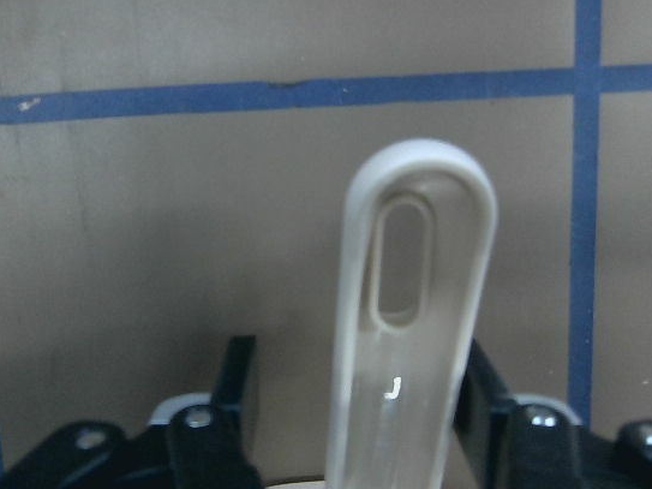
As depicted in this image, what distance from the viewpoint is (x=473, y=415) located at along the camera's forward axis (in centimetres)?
13.4

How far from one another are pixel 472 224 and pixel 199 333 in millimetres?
109

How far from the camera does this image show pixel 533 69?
0.204 m

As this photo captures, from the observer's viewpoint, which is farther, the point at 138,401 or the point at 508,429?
the point at 138,401

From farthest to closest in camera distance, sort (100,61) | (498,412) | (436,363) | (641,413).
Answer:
(641,413) → (100,61) → (436,363) → (498,412)

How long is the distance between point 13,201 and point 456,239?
158 mm

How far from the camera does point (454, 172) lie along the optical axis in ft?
0.515

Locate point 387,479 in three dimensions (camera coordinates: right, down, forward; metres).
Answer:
(0.018, 0.069, 0.164)

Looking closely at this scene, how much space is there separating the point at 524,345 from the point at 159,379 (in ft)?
0.462

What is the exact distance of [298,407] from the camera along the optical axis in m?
0.216

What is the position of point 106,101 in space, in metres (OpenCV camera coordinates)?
(-0.079, -0.052, 0.198)

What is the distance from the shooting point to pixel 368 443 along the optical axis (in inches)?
6.38

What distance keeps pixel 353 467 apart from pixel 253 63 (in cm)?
14.0

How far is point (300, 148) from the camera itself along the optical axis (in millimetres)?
203

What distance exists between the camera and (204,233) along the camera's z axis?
206 mm

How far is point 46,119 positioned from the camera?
0.197m

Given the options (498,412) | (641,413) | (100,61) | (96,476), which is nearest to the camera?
(96,476)

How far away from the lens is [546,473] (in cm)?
9.1

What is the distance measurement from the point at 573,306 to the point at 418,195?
9.7cm

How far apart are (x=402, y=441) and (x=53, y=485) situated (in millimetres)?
98

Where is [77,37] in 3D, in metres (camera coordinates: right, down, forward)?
(-0.089, -0.074, 0.195)

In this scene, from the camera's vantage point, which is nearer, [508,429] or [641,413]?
[508,429]
